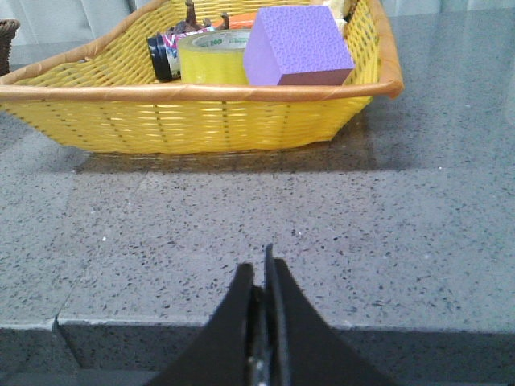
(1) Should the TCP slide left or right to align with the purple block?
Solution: right
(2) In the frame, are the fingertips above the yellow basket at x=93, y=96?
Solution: no
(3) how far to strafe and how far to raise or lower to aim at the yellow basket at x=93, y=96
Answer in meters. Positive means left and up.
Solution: 0.11, 0.03
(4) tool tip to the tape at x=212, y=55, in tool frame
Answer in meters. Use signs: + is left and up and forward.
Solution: 0.04, 0.05, 0.27
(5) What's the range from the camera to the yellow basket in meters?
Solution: 0.27
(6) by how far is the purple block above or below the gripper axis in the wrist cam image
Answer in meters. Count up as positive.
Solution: 0.06
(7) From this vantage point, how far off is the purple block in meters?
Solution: 0.29
